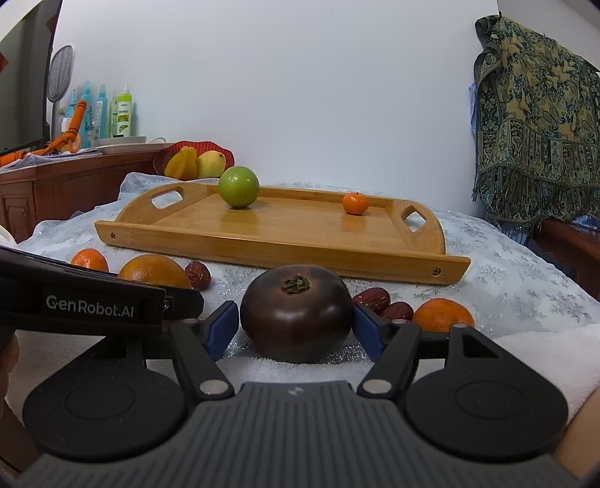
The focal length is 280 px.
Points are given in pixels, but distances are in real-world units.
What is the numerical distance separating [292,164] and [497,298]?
0.686m

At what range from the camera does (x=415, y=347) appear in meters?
0.076

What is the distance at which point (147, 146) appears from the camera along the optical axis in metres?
0.659

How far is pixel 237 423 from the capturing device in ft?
0.148

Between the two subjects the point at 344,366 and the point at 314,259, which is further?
the point at 314,259

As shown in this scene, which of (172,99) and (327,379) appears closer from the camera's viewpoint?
(327,379)

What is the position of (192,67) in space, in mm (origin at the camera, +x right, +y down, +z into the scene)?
(-341, -564, 741)

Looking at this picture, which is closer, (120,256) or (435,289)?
(435,289)

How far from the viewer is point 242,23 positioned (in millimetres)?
674

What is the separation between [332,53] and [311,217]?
599 millimetres

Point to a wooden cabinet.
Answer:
(56,184)

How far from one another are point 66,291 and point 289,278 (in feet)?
0.326

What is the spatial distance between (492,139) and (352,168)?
17.26 inches

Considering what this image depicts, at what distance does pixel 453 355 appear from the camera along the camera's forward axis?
66mm

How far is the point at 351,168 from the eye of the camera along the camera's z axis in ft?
2.553

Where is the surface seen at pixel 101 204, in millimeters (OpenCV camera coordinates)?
(-442, -81, 515)

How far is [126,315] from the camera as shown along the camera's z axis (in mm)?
86

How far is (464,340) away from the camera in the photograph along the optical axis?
7.8 centimetres

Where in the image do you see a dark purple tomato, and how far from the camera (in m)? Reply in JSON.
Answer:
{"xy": [296, 317], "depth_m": 0.119}
